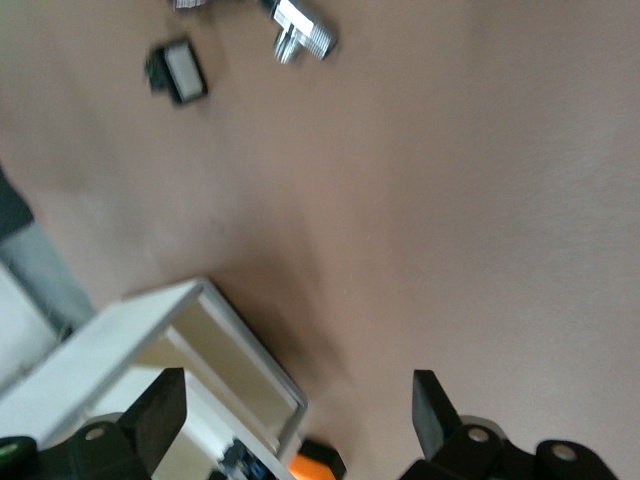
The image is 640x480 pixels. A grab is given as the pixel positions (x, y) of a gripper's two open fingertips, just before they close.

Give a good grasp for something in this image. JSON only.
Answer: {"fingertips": [[162, 38], [204, 106]]}

